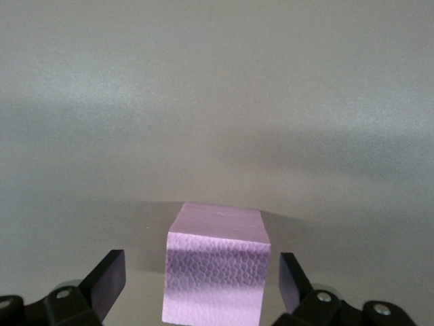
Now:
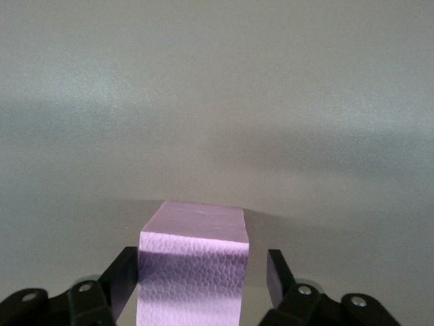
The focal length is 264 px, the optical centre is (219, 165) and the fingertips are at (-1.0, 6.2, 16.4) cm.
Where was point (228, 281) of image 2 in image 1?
[250, 279]
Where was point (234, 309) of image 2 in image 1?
[256, 306]
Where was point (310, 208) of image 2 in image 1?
[324, 211]
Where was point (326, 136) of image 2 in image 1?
[341, 141]
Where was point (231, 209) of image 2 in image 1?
[249, 211]
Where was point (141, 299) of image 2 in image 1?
[167, 295]
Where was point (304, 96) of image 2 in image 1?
[319, 103]
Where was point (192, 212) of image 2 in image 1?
[212, 213]
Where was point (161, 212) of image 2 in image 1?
[183, 214]
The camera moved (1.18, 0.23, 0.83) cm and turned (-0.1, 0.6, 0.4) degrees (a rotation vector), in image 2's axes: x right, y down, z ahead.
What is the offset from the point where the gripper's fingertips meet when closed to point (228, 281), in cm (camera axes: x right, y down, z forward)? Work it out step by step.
Same point in image 1: (250, 279)
Lens distortion: small
With the camera's turn undone = (250, 279) rotated by (0.1, -0.6, -0.4) degrees = (248, 278)
Parallax in x = 248 − 228 = 20 px
Pixels from centre = 248 − 219 = 29 px
Depth = (focal length × move right − pixels from centre × move ahead) ÷ parallax = (264 × 1.18 − 29 × 0.83) ÷ 20 = (311.52 − 24.07) ÷ 20 = 287.45 ÷ 20 = 14.4 cm
Right of the camera = (x − centre x) × depth ÷ focal length = (228 − 219) × 14.4 ÷ 264 = 0.5 cm
Down from the camera = (y − centre y) × depth ÷ focal length = (281 − 165) × 14.4 ÷ 264 = 6.3 cm
Offset = (right, down, depth) − fingertips = (0.5, 6.3, 14.4) − (-1.0, 6.2, 16.4) = (1.5, 0.1, -2.0) cm
If I closed now, would that point be between the fingertips? yes
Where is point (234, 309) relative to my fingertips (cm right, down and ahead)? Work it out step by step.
Same point in image 1: (256, 306)
Lens distortion: small
With the camera's turn undone = (256, 306) rotated by (0.1, -0.6, -0.4) degrees = (254, 305)
Parallax in x = 254 − 234 = 20 px
Pixels from centre = 254 − 219 = 35 px
Depth = (focal length × move right − pixels from centre × move ahead) ÷ parallax = (264 × 1.18 − 35 × 0.83) ÷ 20 = (311.52 − 29.05) ÷ 20 = 282.47 ÷ 20 = 14.1 cm
Right of the camera = (x − centre x) × depth ÷ focal length = (234 − 219) × 14.1 ÷ 264 = 0.8 cm
Down from the camera = (y − centre y) × depth ÷ focal length = (309 − 165) × 14.1 ÷ 264 = 7.7 cm
Offset = (right, down, depth) − fingertips = (0.8, 7.7, 14.1) − (-1.0, 6.2, 16.4) = (1.8, 1.5, -2.3) cm
If I closed now, would that point be between the fingertips? maybe
